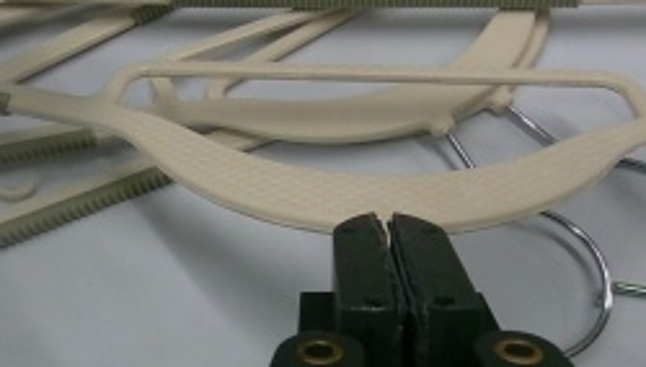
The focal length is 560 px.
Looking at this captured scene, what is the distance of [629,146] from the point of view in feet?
0.418

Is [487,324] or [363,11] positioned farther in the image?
[363,11]

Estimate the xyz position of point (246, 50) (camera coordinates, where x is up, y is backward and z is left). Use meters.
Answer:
(0.049, -0.214, 0.028)

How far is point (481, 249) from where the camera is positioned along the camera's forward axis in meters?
0.161

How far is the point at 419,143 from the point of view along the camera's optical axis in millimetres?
185

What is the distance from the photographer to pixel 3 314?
0.509ft

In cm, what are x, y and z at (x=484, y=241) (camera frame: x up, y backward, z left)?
(-1.7, -16.3, -4.7)

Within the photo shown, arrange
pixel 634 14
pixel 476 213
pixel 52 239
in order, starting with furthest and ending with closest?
pixel 634 14 → pixel 52 239 → pixel 476 213

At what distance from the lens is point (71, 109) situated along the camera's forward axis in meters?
0.152

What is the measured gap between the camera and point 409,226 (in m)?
0.096

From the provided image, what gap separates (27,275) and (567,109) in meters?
0.178

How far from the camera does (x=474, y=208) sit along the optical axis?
0.342ft

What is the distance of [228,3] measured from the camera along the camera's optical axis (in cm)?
22.3

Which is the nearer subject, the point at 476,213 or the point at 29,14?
the point at 476,213

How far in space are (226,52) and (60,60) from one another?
0.203 ft

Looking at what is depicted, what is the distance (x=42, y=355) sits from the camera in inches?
5.81

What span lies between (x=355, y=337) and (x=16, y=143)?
6.14 inches

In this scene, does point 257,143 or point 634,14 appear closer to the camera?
point 257,143

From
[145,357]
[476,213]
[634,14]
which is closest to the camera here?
[476,213]

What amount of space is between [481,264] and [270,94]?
0.306ft

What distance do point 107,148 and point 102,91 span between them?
0.018m

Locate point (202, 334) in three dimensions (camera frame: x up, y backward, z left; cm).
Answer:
(-4.1, -14.9, 3.2)

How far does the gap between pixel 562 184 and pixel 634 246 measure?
0.221 feet
